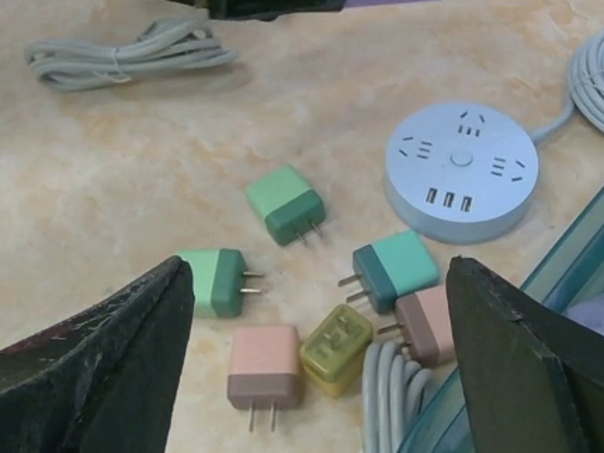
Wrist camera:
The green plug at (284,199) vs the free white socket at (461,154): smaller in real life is the green plug.
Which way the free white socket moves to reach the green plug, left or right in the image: left.
